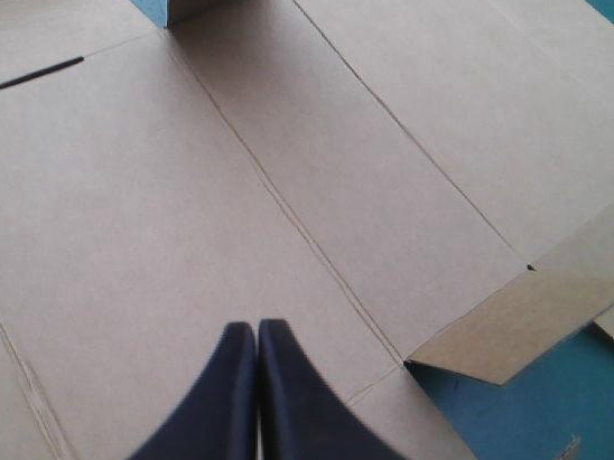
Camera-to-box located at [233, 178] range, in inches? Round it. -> It's roughly 14 inches from the lens.
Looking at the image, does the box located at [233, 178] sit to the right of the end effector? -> no
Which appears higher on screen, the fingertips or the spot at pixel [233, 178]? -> In the shot, the spot at pixel [233, 178] appears higher than the fingertips.
